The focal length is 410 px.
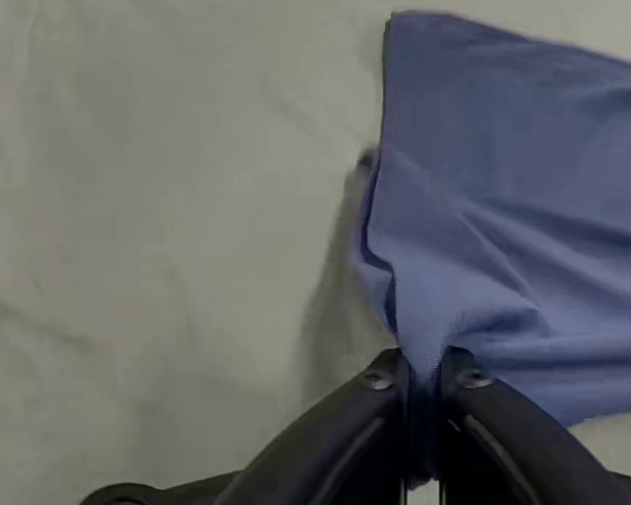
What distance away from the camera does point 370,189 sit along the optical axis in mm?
214

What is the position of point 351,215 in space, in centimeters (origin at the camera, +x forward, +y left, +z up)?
(21.3, -1.9, 1.9)

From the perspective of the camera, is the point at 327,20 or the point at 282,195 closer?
the point at 282,195

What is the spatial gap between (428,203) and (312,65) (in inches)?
5.13

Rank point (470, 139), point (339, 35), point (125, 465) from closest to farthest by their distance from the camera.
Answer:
point (125, 465) → point (470, 139) → point (339, 35)

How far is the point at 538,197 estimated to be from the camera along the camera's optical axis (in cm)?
18.0

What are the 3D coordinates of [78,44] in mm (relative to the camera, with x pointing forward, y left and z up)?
(274, 203, 151)

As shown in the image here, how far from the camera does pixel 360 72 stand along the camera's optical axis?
253mm

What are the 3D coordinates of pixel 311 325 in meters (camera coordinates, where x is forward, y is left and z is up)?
(0.193, 0.002, -0.034)

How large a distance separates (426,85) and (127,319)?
224mm

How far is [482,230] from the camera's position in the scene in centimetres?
18.2

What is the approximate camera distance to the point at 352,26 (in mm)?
273

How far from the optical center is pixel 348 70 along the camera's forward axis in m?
0.254

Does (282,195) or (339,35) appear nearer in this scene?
(282,195)

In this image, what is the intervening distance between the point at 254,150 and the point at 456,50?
159mm

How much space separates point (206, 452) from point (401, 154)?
0.601 feet

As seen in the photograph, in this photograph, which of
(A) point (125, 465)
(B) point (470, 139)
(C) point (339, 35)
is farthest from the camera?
(C) point (339, 35)

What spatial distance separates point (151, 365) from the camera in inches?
7.36

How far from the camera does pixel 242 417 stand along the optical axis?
0.583 feet

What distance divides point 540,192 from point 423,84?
111 millimetres

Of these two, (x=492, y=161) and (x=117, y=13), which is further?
(x=117, y=13)

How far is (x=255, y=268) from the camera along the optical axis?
204mm

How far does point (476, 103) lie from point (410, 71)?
51 mm
